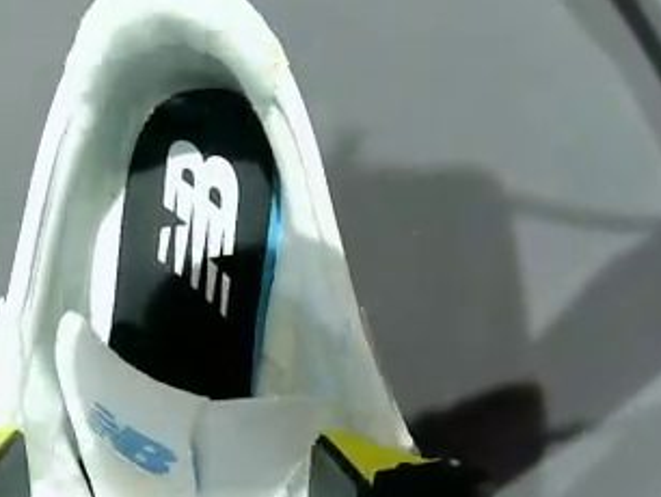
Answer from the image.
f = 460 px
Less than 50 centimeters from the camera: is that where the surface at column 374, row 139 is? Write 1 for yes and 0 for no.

1

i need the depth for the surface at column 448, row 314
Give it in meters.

0.228

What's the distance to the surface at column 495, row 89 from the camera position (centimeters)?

24.3

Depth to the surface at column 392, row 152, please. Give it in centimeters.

22.2

